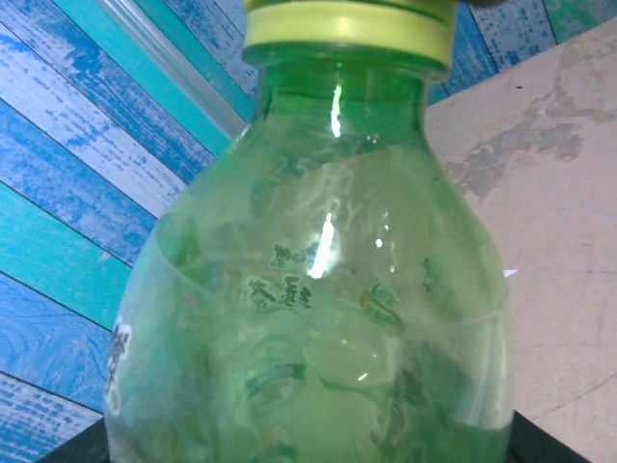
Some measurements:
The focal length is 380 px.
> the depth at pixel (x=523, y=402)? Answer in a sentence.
Pixel (x=523, y=402) sits 25.9cm from the camera.
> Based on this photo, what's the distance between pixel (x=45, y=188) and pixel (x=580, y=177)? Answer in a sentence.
The vector from pixel (x=45, y=188) to pixel (x=580, y=177) has a length of 64.1cm.
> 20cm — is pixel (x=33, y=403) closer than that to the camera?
No.
